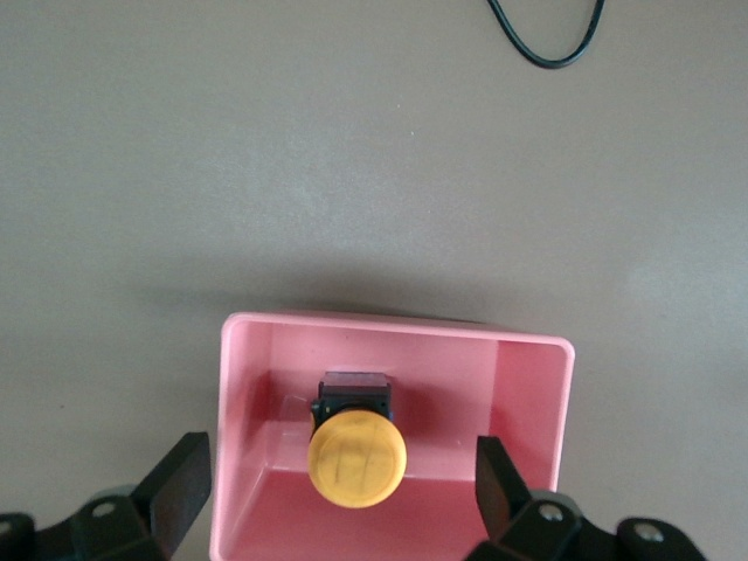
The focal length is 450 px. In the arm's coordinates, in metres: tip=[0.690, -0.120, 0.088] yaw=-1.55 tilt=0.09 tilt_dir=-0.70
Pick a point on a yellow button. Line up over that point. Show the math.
Yellow button: pixel (357, 449)
Where the gripper would land: (347, 435)
Error right in the picture ≈ 0.003 m
Error up in the picture ≈ -0.005 m
Picture right, in the arm's axes = (cos(yaw), sin(yaw)) = (cos(-1.55), sin(-1.55)) = (0.021, -1.000)
Picture up, in the arm's axes = (-sin(yaw), cos(yaw)) = (1.000, 0.021)
Move = error right × picture right + error up × picture up = 0.003 × (0.021, -1.000) + (-0.005) × (1.000, 0.021) = (-0.005, -0.003) m
Target = tip + move = (0.690, -0.120) + (-0.005, -0.003) = (0.685, -0.123) m
Distance to move = √((-0.005)² + (-0.003)²) = 0.006 m
Lined up to begin with (within 0.02 m)? 0.006 < 0.02, so yes
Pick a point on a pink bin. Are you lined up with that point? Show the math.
Pink bin: pixel (469, 380)
Where the gripper would land: (347, 435)
Error right in the picture ≈ 0.069 m
Error up in the picture ≈ -0.001 m
Picture right, in the arm's axes = (cos(yaw), sin(yaw)) = (cos(-1.55), sin(-1.55)) = (0.021, -1.000)
Picture up, in the arm's axes = (-sin(yaw), cos(yaw)) = (1.000, 0.021)
Move = error right × picture right + error up × picture up = 0.069 × (0.021, -1.000) + (-0.001) × (1.000, 0.021) = (0.000, -0.069) m
Target = tip + move = (0.690, -0.120) + (0.000, -0.069) = (0.690, -0.189) m
Distance to move = √(0.000² + (-0.069)²) = 0.069 m
Lined up (within 0.02 m)? 0.069 ≥ 0.02, so no
